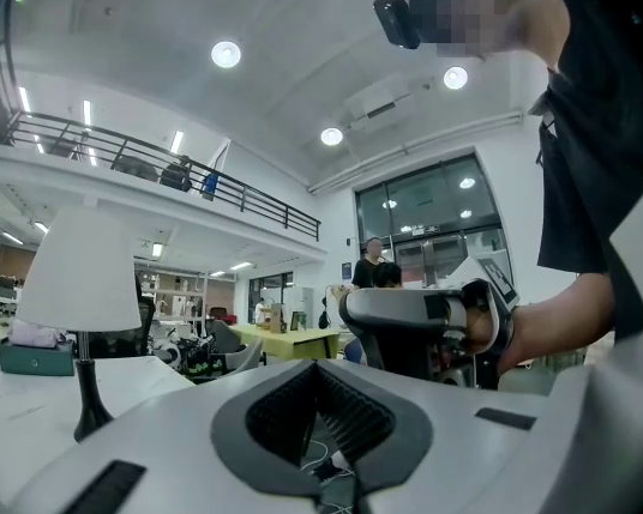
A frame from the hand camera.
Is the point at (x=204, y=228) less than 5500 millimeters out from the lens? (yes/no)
Yes.
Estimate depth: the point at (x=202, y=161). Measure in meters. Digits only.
4.477
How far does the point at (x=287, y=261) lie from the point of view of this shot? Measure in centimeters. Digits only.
559.6
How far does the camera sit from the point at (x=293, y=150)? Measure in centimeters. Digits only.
490.9
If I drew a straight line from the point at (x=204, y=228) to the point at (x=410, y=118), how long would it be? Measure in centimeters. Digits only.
517.5
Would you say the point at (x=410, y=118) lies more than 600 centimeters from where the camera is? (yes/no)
No.
